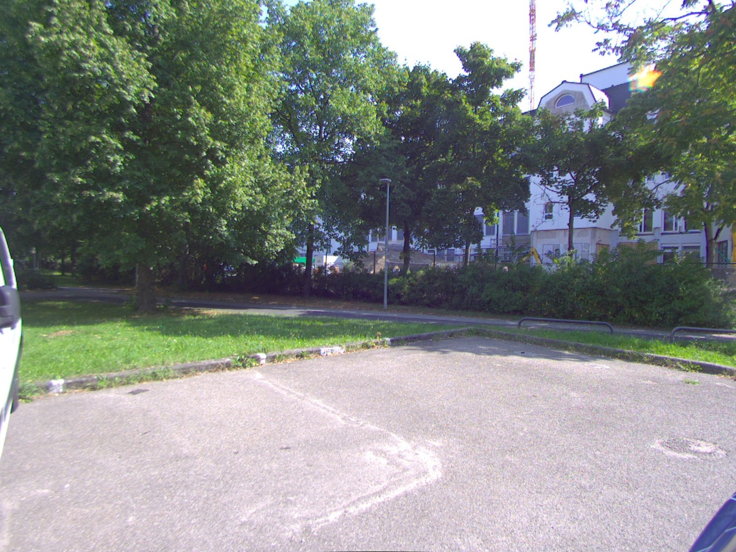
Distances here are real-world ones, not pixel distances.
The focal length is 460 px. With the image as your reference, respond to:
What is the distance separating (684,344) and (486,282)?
27.3 ft

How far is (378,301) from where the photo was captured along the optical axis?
60.2 ft

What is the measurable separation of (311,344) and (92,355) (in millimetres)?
3200

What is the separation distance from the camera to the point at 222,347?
736 cm

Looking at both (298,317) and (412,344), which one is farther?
(298,317)

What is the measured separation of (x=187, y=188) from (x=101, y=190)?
175cm

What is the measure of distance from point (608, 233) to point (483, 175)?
34420 mm

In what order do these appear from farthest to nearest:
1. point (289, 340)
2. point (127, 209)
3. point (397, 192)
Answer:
point (397, 192) > point (127, 209) > point (289, 340)

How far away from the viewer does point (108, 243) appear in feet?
36.5

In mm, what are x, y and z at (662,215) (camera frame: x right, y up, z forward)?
(27377, 5374, 41776)

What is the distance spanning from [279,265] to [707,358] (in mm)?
18612

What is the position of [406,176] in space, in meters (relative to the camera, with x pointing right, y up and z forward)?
(1.62, 3.99, 18.99)

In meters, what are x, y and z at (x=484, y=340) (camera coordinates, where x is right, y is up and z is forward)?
(2.35, -1.25, 9.20)

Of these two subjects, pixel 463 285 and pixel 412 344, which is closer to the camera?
pixel 412 344

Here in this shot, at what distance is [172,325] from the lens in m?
9.95

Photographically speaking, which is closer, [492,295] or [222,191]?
[222,191]

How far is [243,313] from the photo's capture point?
1292 centimetres

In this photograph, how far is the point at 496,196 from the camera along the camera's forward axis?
15.7 meters

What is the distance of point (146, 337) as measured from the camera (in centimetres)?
774

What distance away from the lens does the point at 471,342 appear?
896 centimetres

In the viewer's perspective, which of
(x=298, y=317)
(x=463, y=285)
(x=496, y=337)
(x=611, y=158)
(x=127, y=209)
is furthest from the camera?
(x=463, y=285)

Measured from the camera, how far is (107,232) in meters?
12.3

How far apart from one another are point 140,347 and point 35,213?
7792mm
